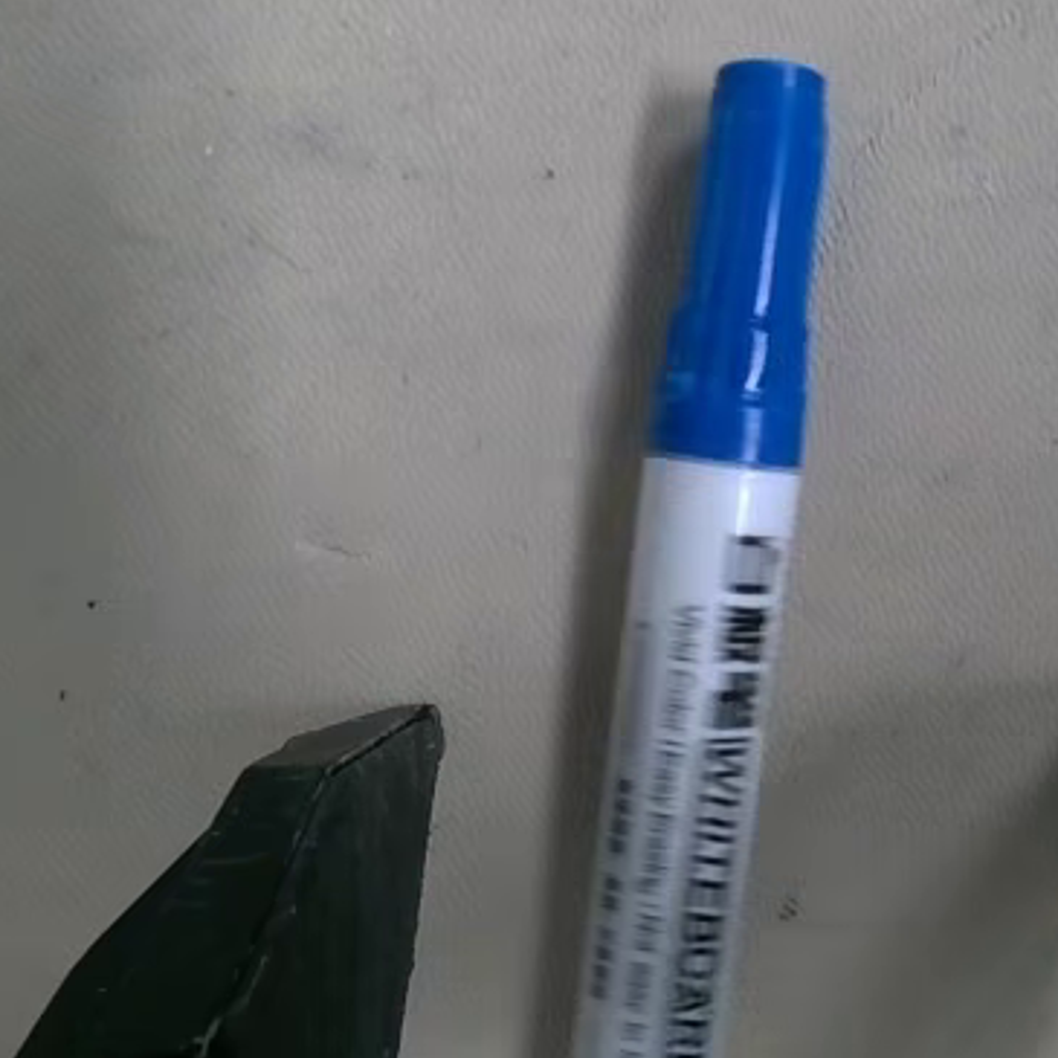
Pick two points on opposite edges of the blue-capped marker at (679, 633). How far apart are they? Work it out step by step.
Actual size ≈ 1.4 cm
Opposite edges: (625, 627), (775, 646)
Apparent size = sqrt((775 - 625)^2 + (646 - 627)^2) = 151 px
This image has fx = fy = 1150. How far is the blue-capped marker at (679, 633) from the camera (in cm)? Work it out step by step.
Distance = focal length * actual size / apparent size = 1150 * 1.4 / 151 = 10.7 cm
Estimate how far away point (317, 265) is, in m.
0.099
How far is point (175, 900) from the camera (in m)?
0.067
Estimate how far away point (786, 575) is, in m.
0.104
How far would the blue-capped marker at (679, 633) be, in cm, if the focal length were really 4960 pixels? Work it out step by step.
Distance = focal length * actual size / apparent size = 4960 * 1.4 / 151 = 46.0 cm
